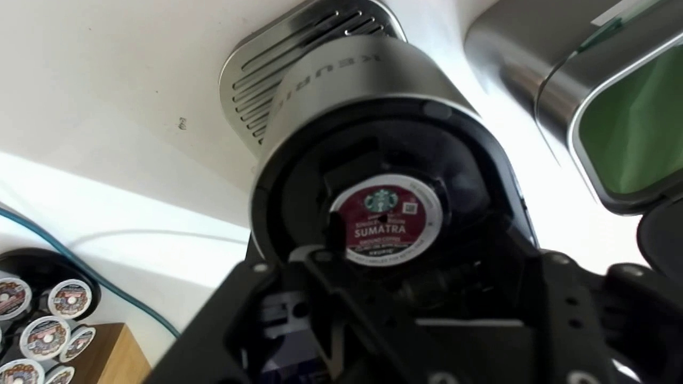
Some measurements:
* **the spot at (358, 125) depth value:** 0.152 m
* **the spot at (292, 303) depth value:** 0.114 m
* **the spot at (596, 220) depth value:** 0.581 m
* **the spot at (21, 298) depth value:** 0.477 m
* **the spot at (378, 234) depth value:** 0.178 m
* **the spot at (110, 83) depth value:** 0.419 m
